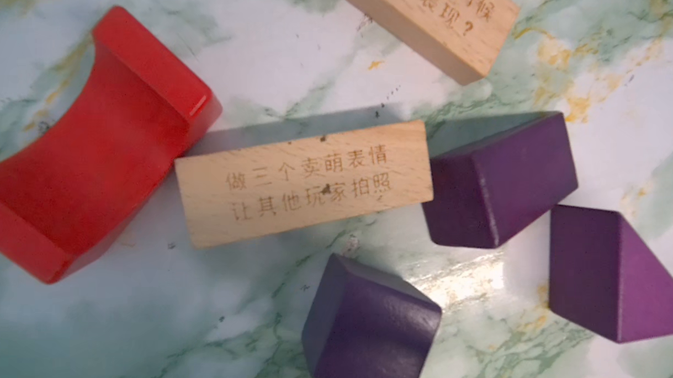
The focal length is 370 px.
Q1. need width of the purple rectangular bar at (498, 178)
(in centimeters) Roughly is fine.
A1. About 3 cm, judging by the image.

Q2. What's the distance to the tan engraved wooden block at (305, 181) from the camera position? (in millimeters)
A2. The depth is 113 mm.

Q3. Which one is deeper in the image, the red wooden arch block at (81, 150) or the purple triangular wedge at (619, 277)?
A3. The purple triangular wedge is further.

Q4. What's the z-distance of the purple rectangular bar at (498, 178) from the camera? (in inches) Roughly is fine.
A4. 5 in from the camera.

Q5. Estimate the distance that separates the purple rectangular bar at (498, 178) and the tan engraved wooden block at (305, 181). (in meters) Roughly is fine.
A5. Just about 0.06 m.

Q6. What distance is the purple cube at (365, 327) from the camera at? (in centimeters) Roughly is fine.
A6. The camera is 11 cm from the purple cube at (365, 327).

